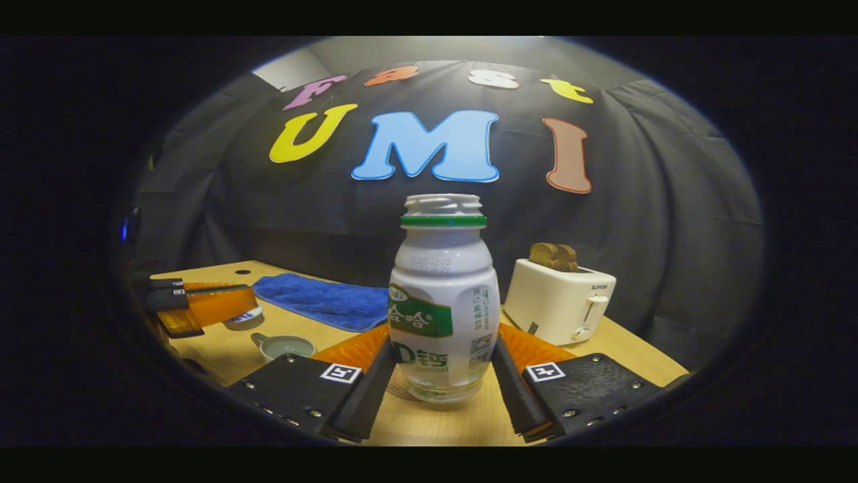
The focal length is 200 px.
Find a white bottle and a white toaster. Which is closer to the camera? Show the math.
White bottle: pixel (445, 299), depth ≈ 8.7 cm
White toaster: pixel (555, 304), depth ≈ 26.1 cm
Compare the depths: 8.7 < 26.1
Closer: white bottle
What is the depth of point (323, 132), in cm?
43.6
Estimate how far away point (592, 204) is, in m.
0.389
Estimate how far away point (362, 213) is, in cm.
47.7
